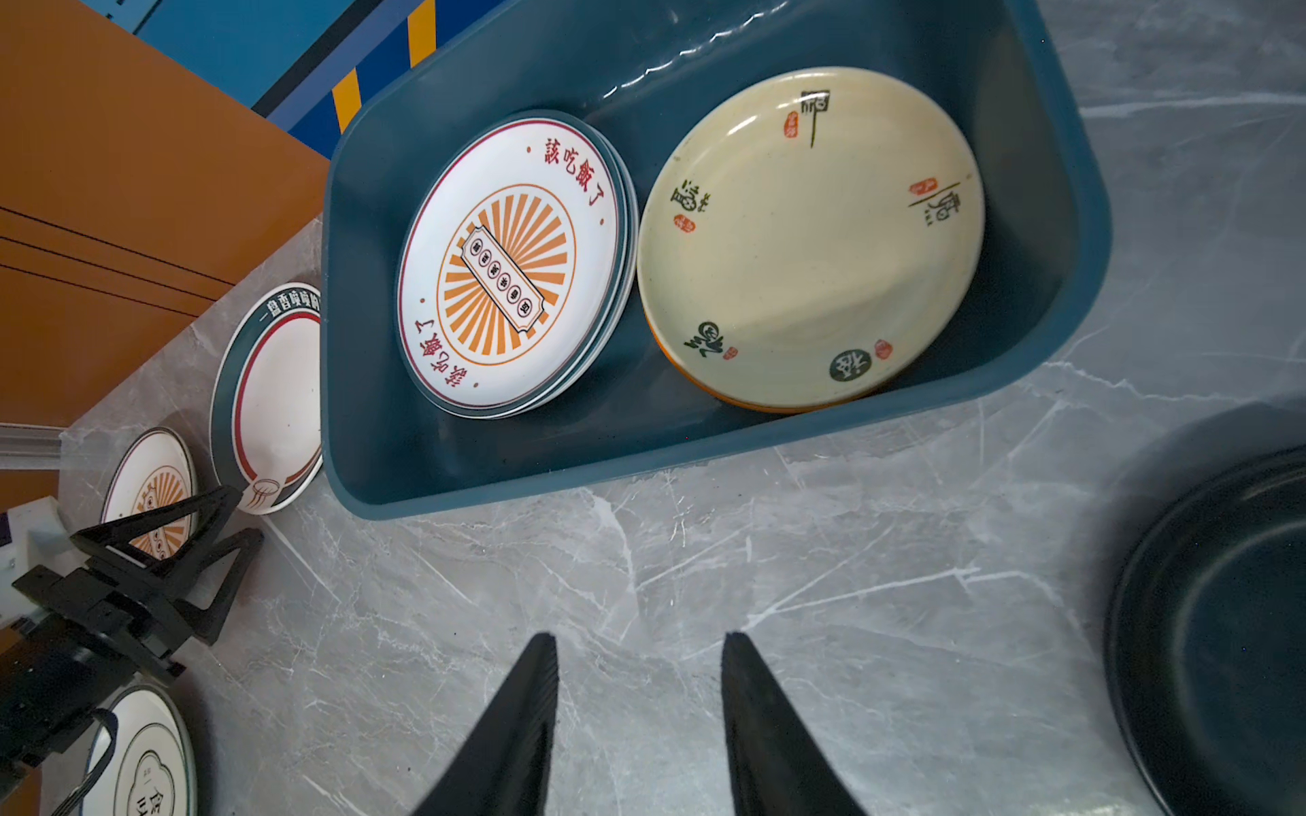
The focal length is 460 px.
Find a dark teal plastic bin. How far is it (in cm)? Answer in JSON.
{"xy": [632, 63], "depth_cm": 27.9}
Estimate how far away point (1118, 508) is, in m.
0.176
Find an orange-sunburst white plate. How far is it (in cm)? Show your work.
Location: (519, 259)
Endpoints: (440, 406), (592, 128)
Size in pixels = sqrt((592 - 440)^2 + (406 - 128)^2) = 317 px
True size: about 17.7 cm
Depth = focal length * true size / size in pixels = 460 * 17.7 / 317 = 25.7 cm
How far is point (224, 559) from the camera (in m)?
0.399
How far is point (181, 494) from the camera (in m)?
0.439
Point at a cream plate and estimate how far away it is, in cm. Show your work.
Location: (813, 225)
Endpoints: (690, 133), (929, 343)
Size in pixels = sqrt((929 - 690)^2 + (343 - 133)^2) = 318 px
True size: about 15.1 cm
Depth = focal length * true size / size in pixels = 460 * 15.1 / 318 = 21.8 cm
